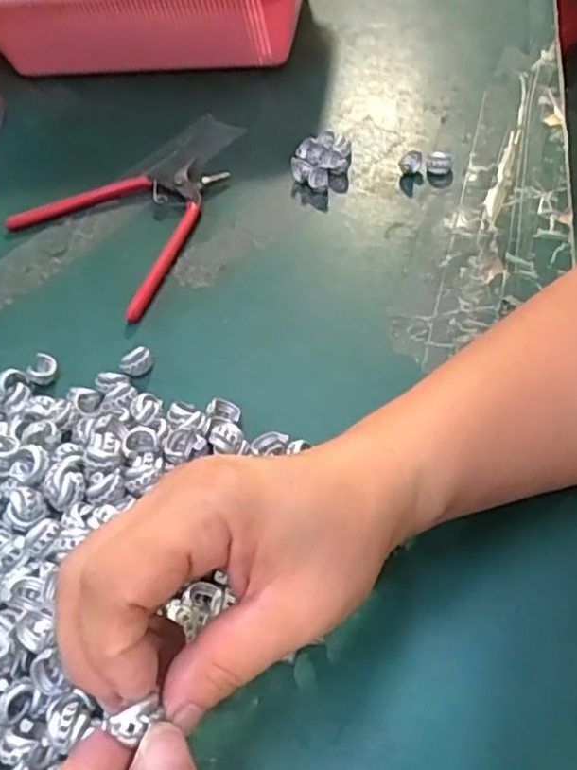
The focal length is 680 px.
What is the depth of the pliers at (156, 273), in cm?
45.5
